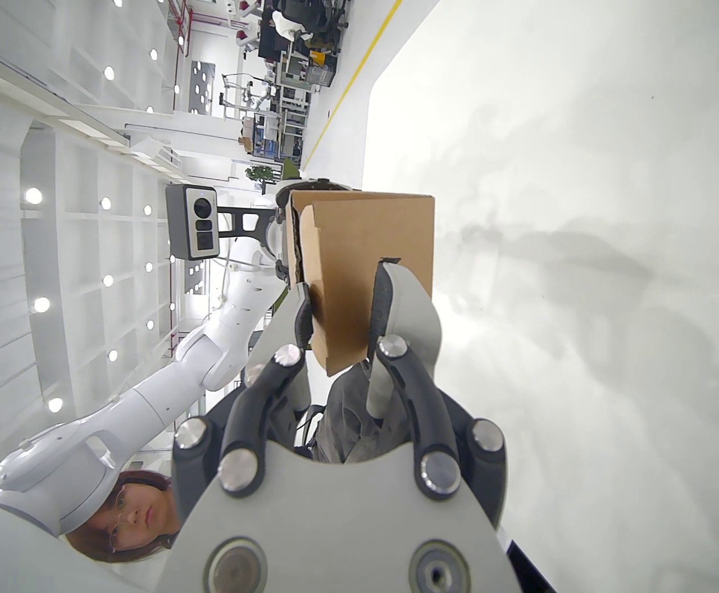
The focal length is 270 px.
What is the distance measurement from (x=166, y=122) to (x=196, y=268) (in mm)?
2873

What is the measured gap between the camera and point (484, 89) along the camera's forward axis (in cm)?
26.9

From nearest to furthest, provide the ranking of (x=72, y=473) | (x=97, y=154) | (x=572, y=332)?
(x=572, y=332)
(x=72, y=473)
(x=97, y=154)

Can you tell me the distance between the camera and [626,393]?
0.498 feet

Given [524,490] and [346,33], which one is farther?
[346,33]

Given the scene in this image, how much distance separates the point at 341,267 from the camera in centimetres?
12.9

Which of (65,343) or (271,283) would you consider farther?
(65,343)

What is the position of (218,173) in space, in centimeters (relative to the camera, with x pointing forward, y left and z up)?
(586.9, 280.2, 252.0)

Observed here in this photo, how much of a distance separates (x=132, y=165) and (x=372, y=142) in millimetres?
6172

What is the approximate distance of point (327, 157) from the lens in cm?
371.9

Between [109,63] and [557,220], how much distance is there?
255.32 inches

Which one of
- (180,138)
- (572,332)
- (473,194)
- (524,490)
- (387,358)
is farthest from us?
(180,138)

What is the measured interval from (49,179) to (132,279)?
6.920 ft

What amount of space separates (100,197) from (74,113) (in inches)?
55.16

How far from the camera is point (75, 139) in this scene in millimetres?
3632

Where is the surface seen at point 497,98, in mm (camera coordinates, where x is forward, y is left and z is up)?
(253, -154, 190)

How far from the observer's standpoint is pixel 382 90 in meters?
0.522

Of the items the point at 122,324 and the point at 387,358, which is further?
the point at 122,324

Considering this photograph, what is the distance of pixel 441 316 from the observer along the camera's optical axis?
34.6cm

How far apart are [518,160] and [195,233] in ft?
0.984

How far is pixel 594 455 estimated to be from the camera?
16.6 cm

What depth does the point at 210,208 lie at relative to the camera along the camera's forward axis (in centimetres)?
24.5

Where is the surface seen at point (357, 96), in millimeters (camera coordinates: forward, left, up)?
(2643, -129, 1933)
